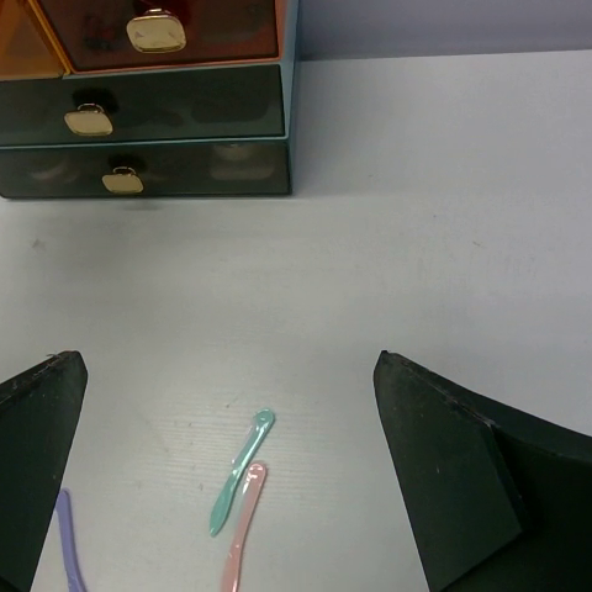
<question>As a shutter curtain closes across the frame starting from the right, which is hidden last, the pink stick near (243, 530) or the purple stick near (68, 543)?</question>
<answer>the purple stick</answer>
<question>For someone standing behind the camera and facing the same way, is the purple stick near (68, 543) to their left or right of the pink stick near (243, 530)?</question>
<answer>left</answer>
